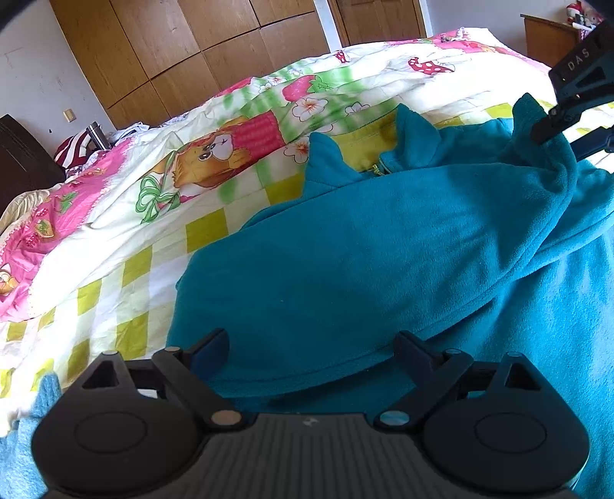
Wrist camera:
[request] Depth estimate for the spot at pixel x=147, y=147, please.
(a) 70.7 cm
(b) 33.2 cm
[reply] a
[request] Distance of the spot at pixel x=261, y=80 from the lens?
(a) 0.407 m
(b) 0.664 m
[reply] b
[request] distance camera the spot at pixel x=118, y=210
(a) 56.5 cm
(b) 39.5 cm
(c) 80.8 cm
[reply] b
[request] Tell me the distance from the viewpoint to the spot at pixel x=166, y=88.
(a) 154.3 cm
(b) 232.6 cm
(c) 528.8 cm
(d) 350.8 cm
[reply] a
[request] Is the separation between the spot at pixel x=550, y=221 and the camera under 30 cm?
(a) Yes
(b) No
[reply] a
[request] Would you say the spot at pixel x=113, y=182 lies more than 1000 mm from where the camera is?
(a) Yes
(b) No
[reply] b
